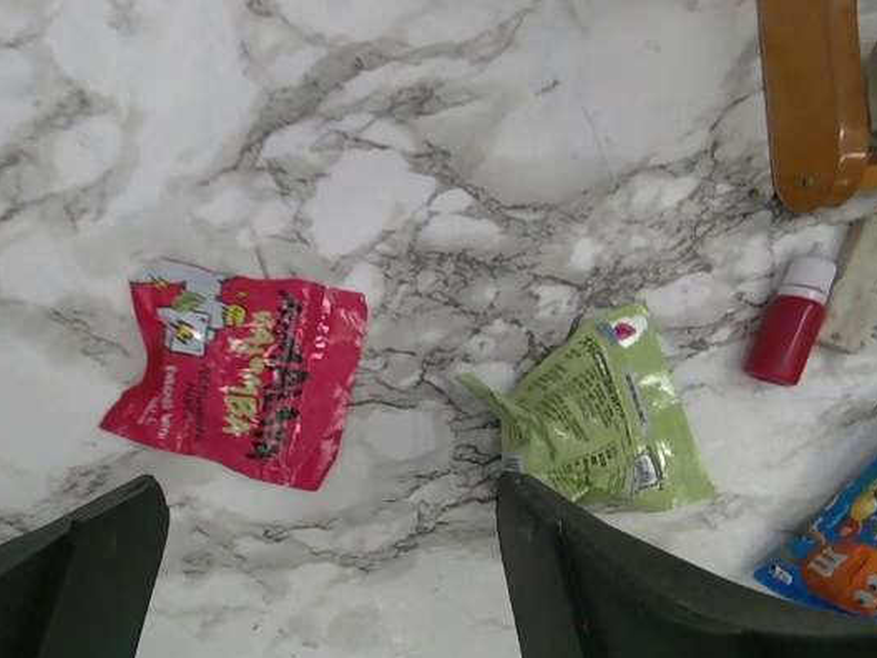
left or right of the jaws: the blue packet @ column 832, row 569 right
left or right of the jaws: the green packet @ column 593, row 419 right
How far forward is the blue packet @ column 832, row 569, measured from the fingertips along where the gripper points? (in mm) 31
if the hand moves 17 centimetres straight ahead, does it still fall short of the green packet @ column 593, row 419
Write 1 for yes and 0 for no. 0
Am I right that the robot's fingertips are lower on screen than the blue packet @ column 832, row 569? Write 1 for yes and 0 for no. 0
